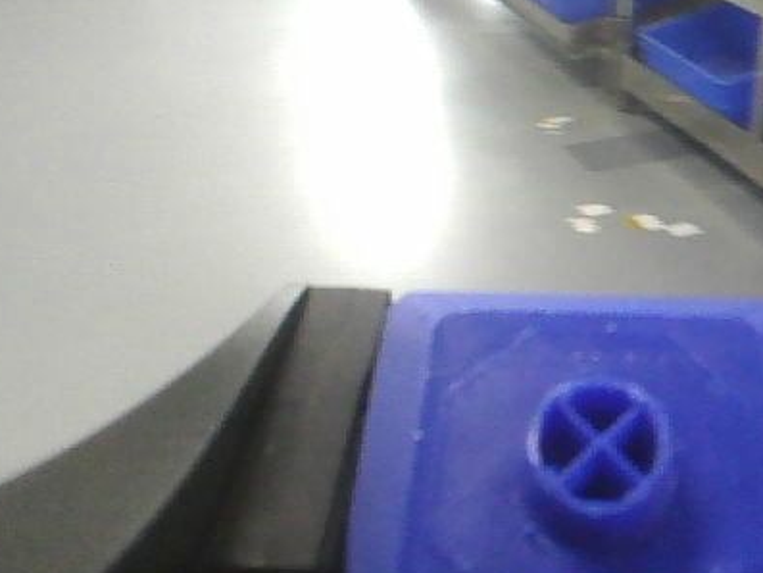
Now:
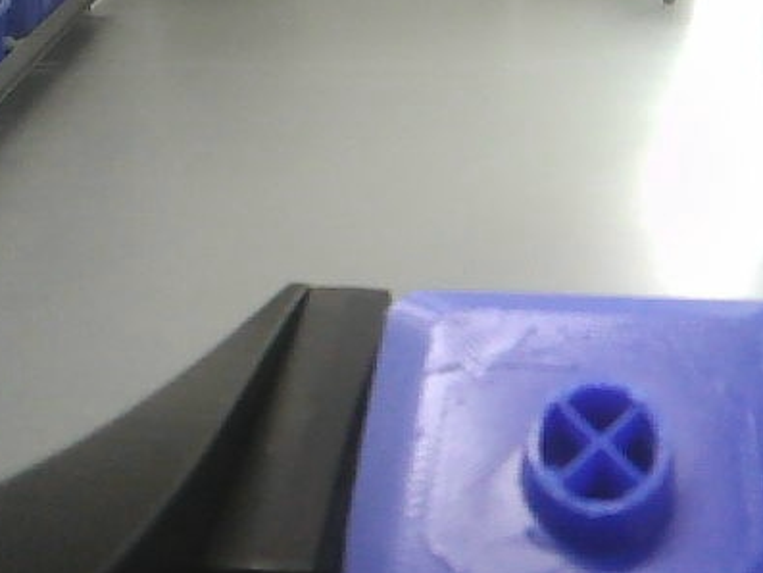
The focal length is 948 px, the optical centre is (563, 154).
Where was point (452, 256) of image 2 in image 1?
[477, 248]
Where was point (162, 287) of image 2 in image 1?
[191, 280]
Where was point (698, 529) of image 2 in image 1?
moved
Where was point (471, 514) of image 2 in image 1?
moved
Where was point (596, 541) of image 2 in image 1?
moved
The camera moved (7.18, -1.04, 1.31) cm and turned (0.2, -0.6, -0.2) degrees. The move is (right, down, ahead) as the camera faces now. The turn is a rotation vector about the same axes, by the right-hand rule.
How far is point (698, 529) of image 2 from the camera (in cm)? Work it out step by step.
In image 1: it moved, so can't triangulate
Depth by eye ~ 7.9 cm
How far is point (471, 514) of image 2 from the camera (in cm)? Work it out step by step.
In image 1: it moved, so can't triangulate
Depth by eye ~ 8.0 cm
